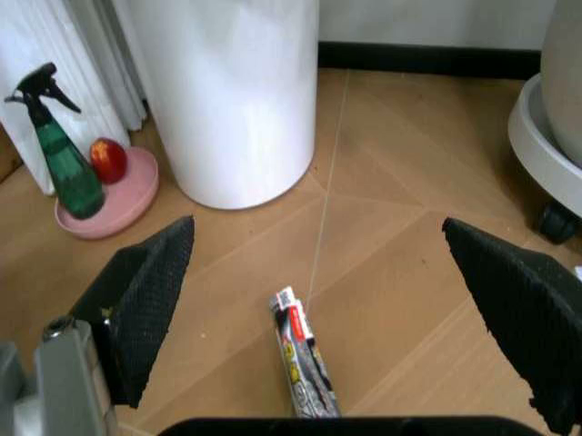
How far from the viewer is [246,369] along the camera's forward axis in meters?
0.43

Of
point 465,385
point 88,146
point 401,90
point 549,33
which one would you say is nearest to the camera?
point 465,385

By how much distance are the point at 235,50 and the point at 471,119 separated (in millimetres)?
614

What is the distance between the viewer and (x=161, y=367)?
0.44 m

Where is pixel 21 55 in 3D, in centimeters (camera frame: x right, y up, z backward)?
(-50.5, 23.5, -54.9)

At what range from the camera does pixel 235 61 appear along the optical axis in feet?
1.43

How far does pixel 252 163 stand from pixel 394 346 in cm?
33.6

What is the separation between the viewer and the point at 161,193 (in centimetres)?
65.5

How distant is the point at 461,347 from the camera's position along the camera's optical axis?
424mm

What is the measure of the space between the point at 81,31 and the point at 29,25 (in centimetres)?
8.0

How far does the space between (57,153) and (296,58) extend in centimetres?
47.4

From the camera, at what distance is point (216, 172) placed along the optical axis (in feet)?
1.80

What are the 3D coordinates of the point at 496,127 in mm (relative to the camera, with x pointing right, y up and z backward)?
(510, 168, -694)

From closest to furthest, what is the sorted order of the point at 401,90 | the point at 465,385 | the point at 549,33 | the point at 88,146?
the point at 465,385
the point at 549,33
the point at 88,146
the point at 401,90

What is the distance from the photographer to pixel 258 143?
52.5 cm

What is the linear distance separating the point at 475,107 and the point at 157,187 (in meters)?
0.80

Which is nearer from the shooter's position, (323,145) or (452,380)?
(452,380)

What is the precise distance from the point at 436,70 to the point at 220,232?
712mm

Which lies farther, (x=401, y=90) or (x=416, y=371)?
(x=401, y=90)

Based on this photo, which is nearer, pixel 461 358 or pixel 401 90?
pixel 461 358

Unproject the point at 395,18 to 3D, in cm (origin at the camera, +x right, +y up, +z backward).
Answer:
(30.6, 42.3, -80.6)

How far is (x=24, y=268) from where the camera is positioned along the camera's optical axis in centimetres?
56.6

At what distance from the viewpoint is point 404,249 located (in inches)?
20.69
